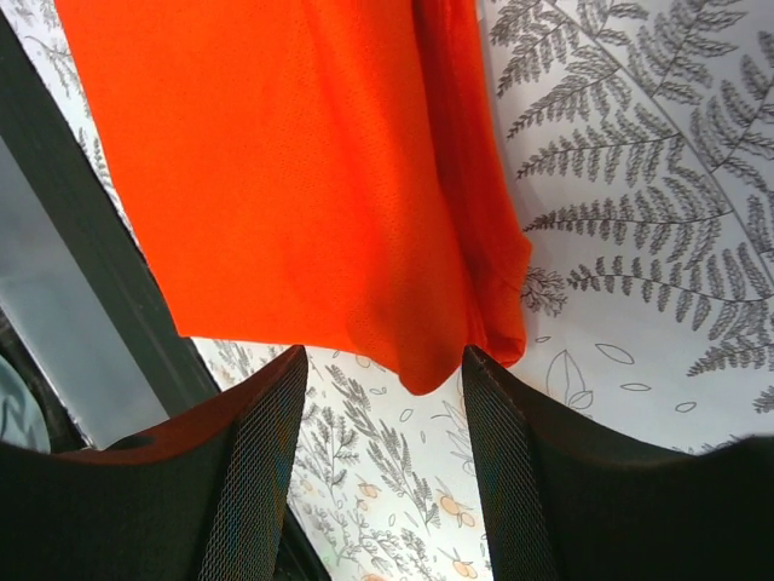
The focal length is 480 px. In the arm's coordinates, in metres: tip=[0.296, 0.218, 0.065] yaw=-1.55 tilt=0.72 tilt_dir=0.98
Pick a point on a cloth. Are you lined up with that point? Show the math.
Cloth: pixel (331, 120)
Where the gripper would land if it went straight down: (394, 348)
Offset right in the picture ≈ -0.026 m
Offset up in the picture ≈ 0.068 m
Picture right, in the arm's axes = (cos(yaw), sin(yaw)) = (cos(-1.55), sin(-1.55)) = (0.021, -1.000)
Picture up, in the arm's axes = (-sin(yaw), cos(yaw)) = (1.000, 0.021)
Move = offset right × picture right + offset up × picture up = -0.026 × (0.021, -1.000) + 0.068 × (1.000, 0.021) = (0.067, 0.027) m
New position = tip + move = (0.296, 0.218) + (0.067, 0.027) = (0.363, 0.245) m
Distance to move = √(0.067² + 0.027²) = 0.072 m
Lined up (within 0.02 m)? 0.072 ≥ 0.02, so no
